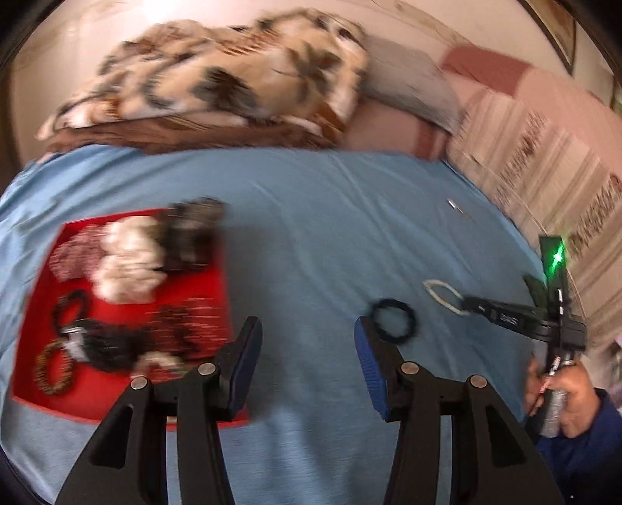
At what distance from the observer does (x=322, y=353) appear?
204 millimetres

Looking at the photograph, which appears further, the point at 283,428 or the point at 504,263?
the point at 504,263

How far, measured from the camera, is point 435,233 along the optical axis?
37.4 centimetres

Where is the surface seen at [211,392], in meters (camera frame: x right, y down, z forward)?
(-0.032, 0.043, 0.065)

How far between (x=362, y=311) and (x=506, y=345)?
23.0cm

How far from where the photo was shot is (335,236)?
0.319m

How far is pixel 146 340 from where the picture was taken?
148 mm

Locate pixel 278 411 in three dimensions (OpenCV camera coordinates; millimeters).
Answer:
(-24, 118, 159)

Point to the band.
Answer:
(392,321)

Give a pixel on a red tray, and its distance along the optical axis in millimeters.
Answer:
(205,279), 222 millimeters

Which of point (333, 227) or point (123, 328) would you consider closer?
point (123, 328)

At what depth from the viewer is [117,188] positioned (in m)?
0.299

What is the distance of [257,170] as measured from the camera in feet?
1.322

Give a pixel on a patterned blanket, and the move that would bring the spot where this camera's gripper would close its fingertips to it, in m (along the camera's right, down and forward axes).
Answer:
(233, 77), offset (-0.149, -0.396, 0.217)

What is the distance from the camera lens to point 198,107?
0.365 metres

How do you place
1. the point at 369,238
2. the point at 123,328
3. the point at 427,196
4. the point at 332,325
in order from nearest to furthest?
the point at 123,328, the point at 332,325, the point at 369,238, the point at 427,196

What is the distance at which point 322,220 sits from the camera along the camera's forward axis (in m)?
0.337

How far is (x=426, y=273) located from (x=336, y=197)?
0.189m

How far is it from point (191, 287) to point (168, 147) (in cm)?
38.9

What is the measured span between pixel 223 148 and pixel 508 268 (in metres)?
0.645
